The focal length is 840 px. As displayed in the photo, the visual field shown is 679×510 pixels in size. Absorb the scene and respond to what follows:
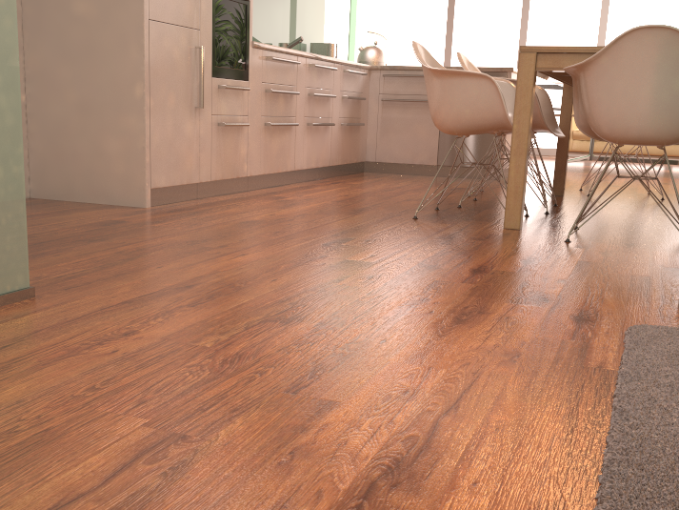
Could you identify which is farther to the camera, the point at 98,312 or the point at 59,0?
the point at 59,0

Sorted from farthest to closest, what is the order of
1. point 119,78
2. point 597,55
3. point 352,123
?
1. point 352,123
2. point 119,78
3. point 597,55

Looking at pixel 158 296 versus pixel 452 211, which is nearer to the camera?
pixel 158 296

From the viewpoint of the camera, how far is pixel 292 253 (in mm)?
3038

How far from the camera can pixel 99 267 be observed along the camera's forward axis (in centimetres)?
262

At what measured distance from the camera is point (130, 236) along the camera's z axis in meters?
3.26

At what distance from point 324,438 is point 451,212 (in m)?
3.38

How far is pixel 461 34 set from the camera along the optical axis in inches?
476

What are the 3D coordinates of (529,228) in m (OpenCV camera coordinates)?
(0.90, -0.12, 4.02)

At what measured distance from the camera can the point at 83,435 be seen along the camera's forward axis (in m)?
1.27

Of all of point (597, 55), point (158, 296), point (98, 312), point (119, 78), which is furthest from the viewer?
point (119, 78)

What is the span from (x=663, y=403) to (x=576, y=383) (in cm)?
19

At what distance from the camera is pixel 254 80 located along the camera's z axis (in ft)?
17.2

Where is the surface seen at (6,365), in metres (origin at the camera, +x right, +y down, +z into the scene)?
(-0.64, 0.21, 1.59)

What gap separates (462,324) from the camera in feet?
6.82

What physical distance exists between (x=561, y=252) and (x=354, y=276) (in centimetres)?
107

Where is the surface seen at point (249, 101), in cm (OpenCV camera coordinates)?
(-55, -93, 521)

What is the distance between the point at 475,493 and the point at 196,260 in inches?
71.9

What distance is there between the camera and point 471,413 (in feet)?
4.75

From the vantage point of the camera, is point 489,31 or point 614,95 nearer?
point 614,95

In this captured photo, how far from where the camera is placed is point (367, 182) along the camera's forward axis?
6.35m

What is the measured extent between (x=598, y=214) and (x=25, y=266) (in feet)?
11.2

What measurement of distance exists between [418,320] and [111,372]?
32.3 inches
